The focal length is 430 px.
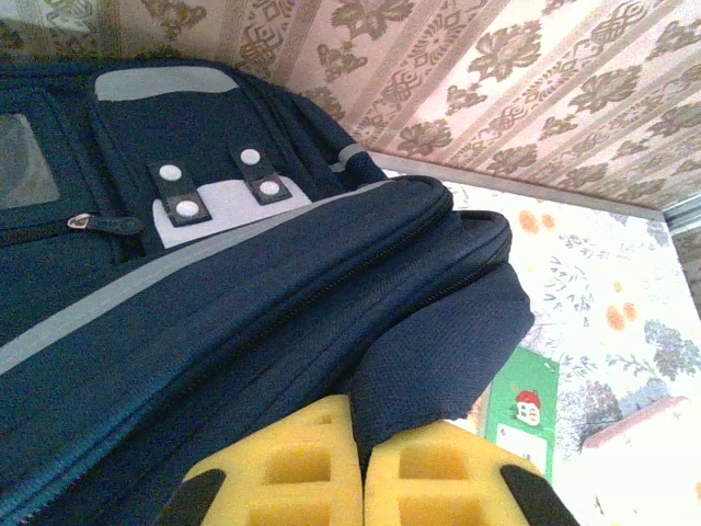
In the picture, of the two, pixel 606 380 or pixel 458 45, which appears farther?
pixel 606 380

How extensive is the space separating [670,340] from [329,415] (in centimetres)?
72.1

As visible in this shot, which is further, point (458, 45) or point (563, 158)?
point (563, 158)

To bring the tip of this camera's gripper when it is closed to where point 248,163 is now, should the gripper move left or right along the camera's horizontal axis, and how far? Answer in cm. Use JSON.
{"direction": "left", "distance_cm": 8.5}

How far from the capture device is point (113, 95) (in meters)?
0.332

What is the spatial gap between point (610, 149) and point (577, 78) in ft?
0.581

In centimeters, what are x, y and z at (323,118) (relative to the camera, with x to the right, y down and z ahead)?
(-2.8, -13.1, 38.6)

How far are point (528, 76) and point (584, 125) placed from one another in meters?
0.133

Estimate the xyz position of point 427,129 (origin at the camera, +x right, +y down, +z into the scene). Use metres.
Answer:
(0.085, -0.155, 0.493)

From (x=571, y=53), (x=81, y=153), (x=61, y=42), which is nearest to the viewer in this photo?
(x=81, y=153)

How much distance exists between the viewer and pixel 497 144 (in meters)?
0.531

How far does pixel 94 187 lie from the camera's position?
0.298 m

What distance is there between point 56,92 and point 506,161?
1.632 ft

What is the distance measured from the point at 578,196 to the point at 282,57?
0.507m

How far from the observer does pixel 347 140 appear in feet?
1.252

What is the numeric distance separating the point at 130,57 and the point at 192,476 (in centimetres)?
40.3

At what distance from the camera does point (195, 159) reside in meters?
0.326

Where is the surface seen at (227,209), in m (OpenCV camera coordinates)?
(-0.092, -0.039, 0.309)

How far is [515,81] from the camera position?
42.9 cm

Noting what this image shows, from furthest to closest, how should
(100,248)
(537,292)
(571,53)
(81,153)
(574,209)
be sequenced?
(574,209), (537,292), (571,53), (81,153), (100,248)

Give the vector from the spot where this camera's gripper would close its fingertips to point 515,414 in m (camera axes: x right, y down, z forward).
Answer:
(0.163, 0.121, 0.342)

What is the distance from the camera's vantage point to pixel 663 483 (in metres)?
0.474

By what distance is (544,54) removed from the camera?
397 millimetres

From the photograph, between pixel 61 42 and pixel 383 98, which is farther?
pixel 383 98

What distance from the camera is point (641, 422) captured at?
495 millimetres

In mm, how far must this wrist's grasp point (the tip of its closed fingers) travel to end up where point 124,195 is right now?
272

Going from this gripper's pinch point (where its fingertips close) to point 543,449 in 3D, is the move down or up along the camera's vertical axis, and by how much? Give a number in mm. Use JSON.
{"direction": "down", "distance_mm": 158}
